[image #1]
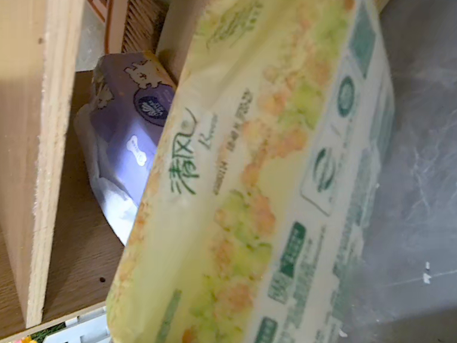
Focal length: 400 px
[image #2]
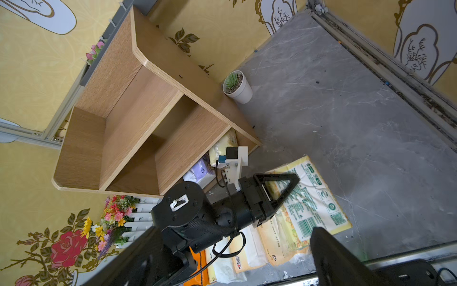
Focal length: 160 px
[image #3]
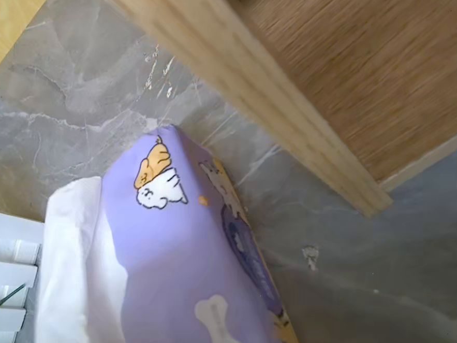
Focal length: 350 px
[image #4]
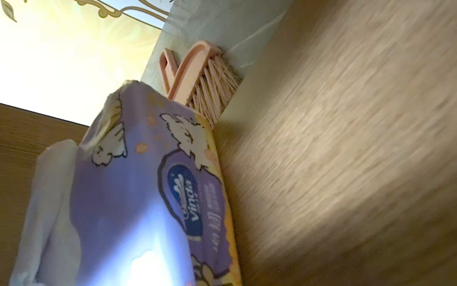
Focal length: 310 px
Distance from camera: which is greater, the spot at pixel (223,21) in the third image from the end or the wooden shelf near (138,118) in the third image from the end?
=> The spot at pixel (223,21) in the third image from the end.
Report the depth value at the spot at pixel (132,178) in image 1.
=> Approximately 0.292 metres.
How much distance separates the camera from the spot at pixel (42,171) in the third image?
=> Approximately 0.324 metres.
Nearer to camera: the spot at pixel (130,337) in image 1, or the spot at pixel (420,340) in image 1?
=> The spot at pixel (130,337) in image 1.
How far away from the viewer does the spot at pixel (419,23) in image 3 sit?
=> Approximately 0.156 metres.
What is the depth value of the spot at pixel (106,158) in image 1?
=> Approximately 0.307 metres.
